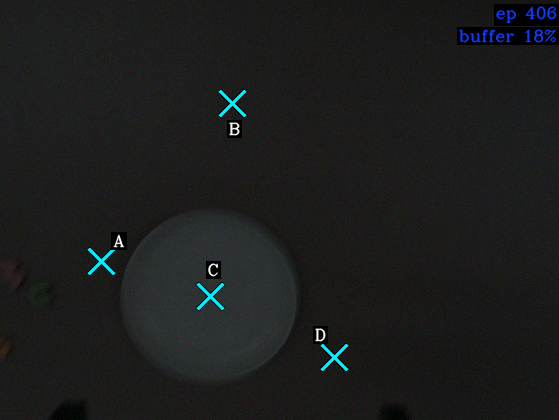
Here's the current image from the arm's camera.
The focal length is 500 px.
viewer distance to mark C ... 57.3cm
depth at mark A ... 57.5cm
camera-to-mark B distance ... 55.7cm
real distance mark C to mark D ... 16.6cm
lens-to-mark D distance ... 58.7cm
